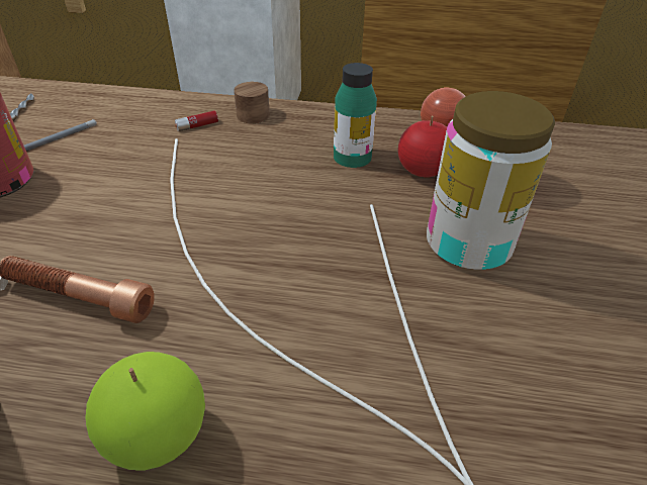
What's the distance to the cylinder at pixel x=252, y=102 from the camera position?
A) 15 cm
B) 7 cm
C) 61 cm
D) 30 cm
C)
What distance is point x=85, y=302 from the camera at?
A) 64 cm
B) 41 cm
C) 100 cm
D) 155 cm
B)
Report the point-to-point distance between the jar at pixel x=487, y=177 and the cylinder at pixel x=252, y=102.
A) 69 cm
B) 48 cm
C) 33 cm
C)
